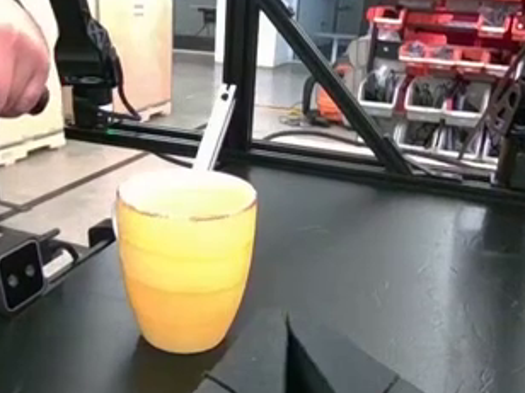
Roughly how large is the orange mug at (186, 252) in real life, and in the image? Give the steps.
Actual span ≈ 11.8 cm
Opposite edges: (186, 170), (186, 353)
Apparent span = 353 - 170 = 183 px
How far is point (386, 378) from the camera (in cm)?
7.3
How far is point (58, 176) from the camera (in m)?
3.220
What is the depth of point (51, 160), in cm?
347.8
